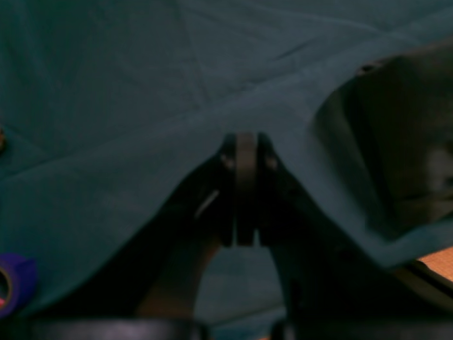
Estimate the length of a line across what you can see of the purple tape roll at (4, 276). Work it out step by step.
True size ≈ 4.8 cm
Edges: (0, 254), (8, 315)
Size in pixels = √((8 − 0)² + (315 − 254)²) = 62 px
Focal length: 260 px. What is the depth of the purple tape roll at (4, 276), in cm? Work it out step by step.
Distance = focal length × true size ÷ size in pixels = 260 × 4.8 ÷ 62 = 20.1 cm
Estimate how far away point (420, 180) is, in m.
0.176
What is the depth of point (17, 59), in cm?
21.8
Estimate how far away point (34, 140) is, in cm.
21.9
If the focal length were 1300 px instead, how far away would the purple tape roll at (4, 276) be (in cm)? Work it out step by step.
Distance = focal length × true size ÷ size in pixels = 1300 × 4.8 ÷ 62 = 100.6 cm
